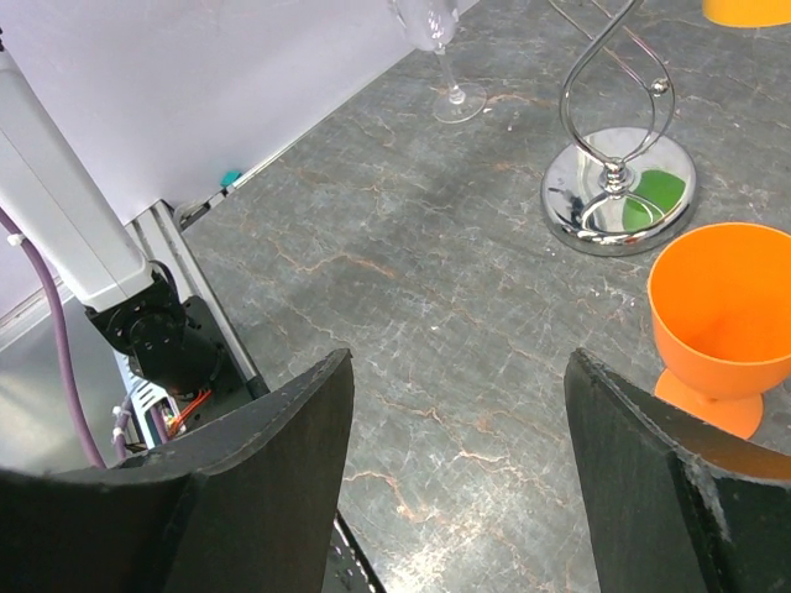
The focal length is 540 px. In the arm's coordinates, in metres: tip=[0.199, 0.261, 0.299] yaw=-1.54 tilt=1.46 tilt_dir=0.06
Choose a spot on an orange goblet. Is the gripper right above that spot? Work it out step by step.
Orange goblet: pixel (742, 309)
Where the gripper would land: (575, 528)
Gap right in the picture ≈ 0.125 m
Gap up in the picture ≈ 0.103 m
Picture right, in the arm's axes = (cos(yaw), sin(yaw)) = (cos(-1.54), sin(-1.54)) = (0.031, -1.000)
Picture up, in the arm's axes = (-sin(yaw), cos(yaw)) = (1.000, 0.031)
Move = gap right · picture right + gap up · picture up = 0.125 · (0.031, -1.000) + 0.103 · (1.000, 0.031) = (0.107, -0.122) m
Target = tip + move = (0.199, 0.261) + (0.107, -0.122) = (0.306, 0.139) m
Distance to move = √(0.107² + (-0.122)²) = 0.162 m
Lined up (within 0.02 m)? 0.162 ≥ 0.02, so no
